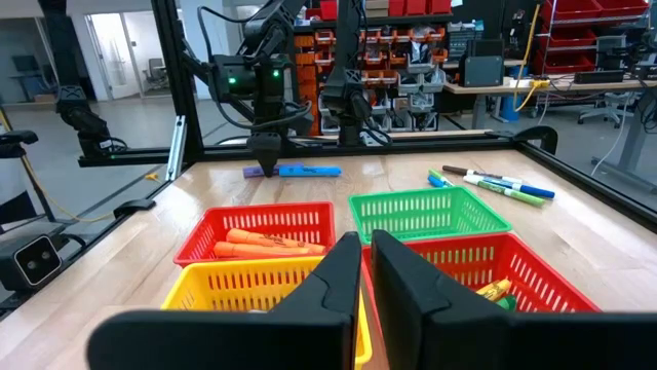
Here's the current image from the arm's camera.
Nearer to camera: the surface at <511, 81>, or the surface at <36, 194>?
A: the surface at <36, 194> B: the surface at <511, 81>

B

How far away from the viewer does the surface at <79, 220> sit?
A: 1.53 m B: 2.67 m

B

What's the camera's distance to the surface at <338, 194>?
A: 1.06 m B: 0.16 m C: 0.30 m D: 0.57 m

D

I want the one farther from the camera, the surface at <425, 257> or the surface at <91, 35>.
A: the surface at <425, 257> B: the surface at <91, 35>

B

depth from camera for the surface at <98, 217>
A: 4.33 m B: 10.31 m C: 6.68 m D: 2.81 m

D

